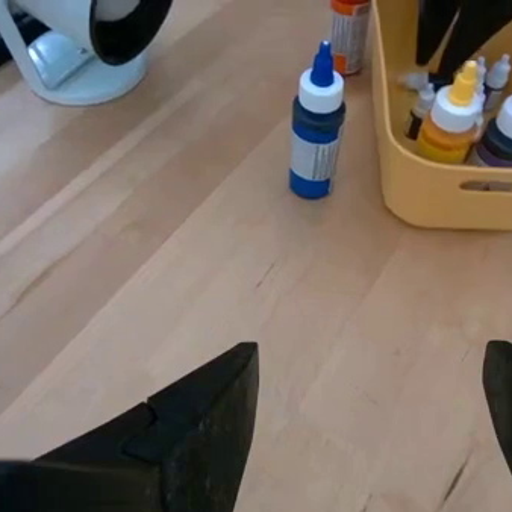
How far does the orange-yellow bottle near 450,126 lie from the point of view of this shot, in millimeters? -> 313 mm
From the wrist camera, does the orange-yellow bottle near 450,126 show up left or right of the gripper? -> right
